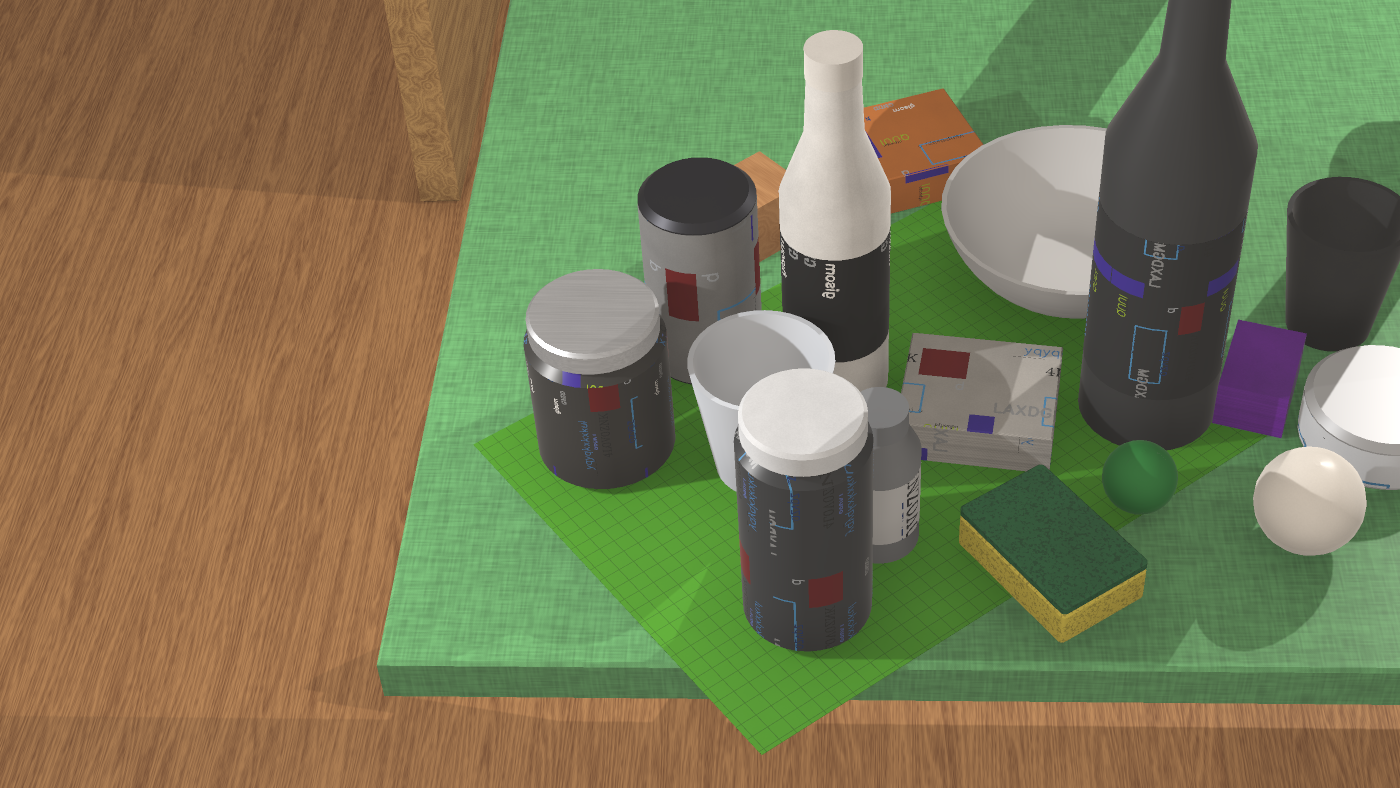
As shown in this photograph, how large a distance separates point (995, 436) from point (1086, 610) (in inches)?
4.85

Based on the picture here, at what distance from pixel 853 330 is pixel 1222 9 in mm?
273

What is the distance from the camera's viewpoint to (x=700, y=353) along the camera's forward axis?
114.6 centimetres

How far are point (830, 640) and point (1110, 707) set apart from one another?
2.885ft

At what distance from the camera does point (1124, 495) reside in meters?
1.121

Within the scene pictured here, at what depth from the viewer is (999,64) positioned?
4.730 ft

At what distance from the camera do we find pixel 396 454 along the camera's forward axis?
2.161 metres

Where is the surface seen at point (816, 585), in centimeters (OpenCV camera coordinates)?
(5.7, 9.4, 104.4)

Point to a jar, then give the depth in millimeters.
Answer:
(599, 379), 1114 millimeters

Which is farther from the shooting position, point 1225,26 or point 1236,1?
point 1236,1

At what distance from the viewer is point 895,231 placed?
1.322 metres

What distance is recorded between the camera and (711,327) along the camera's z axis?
1151 mm

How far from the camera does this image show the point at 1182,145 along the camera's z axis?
1.039 meters

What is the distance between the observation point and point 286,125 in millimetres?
2571

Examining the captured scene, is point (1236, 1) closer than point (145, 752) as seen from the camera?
Yes

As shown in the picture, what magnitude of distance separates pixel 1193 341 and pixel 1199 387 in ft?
0.128

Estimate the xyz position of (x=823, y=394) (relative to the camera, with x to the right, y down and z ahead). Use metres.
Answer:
(0.059, 0.000, 1.014)
